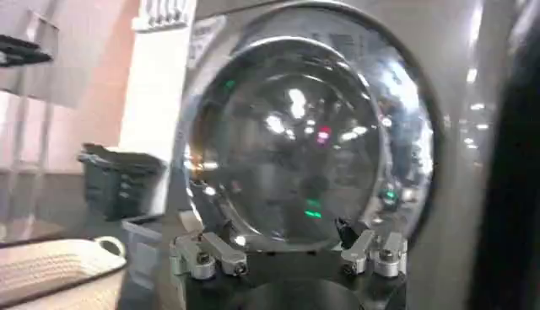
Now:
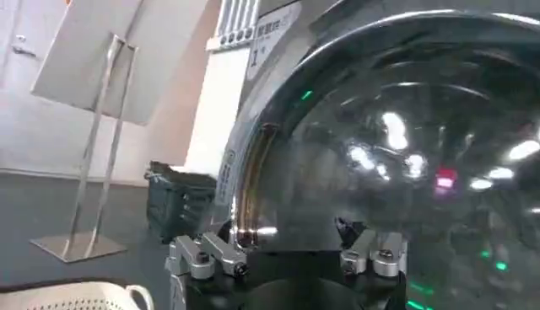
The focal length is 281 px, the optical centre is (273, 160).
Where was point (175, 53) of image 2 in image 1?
[102, 34]
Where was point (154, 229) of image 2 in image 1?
[96, 209]
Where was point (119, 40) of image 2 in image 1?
[40, 19]
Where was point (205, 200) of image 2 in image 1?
[144, 176]
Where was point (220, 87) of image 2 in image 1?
[150, 68]
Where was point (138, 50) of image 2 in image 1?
[63, 33]
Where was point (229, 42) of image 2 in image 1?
[157, 23]
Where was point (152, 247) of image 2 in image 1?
[96, 224]
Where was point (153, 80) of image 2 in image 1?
[81, 61]
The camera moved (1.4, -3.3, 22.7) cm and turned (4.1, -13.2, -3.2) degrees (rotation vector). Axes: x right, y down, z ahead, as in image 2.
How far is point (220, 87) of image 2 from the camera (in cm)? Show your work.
In image 1: (150, 68)
Lens distortion: small
Without the rotation = (150, 68) rotated by (-4.1, 13.2, 3.2) degrees = (227, 91)
Disparity in x = 227 - 220 = 7 px, too small to triangulate
Estimated depth ≈ 223.8 cm
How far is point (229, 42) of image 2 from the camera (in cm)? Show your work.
In image 1: (157, 23)
Lens distortion: small
Without the rotation = (157, 23) rotated by (-4.1, 13.2, 3.2) degrees = (236, 50)
Disparity in y = 50 - 42 = 8 px, too small to triangulate
Estimated depth ≈ 211.6 cm
